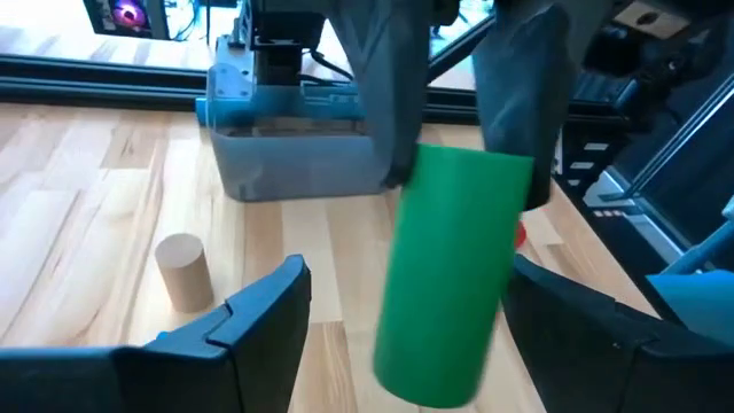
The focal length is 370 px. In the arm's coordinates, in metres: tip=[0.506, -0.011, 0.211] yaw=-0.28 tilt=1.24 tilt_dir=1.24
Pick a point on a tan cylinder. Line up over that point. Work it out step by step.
Tan cylinder: pixel (179, 250)
Going straight down, the gripper lands at: (404, 274)
Offset right in the picture ≈ -0.126 m
Offset up in the picture ≈ 0.105 m
Picture right, in the arm's axes = (cos(yaw), sin(yaw)) = (cos(-0.28), sin(-0.28)) = (0.961, -0.276)
Picture up, in the arm's axes = (-sin(yaw), cos(yaw)) = (0.276, 0.961)
Move = offset right · picture right + offset up · picture up = -0.126 · (0.961, -0.276) + 0.105 · (0.276, 0.961) = (-0.092, 0.136) m
New position = tip + move = (0.506, -0.011) + (-0.092, 0.136) = (0.414, 0.125) m
Length of the move = √((-0.092)² + 0.136²) = 0.164 m
Lined up already (within 0.02 m)? 0.164 ≥ 0.02, so no
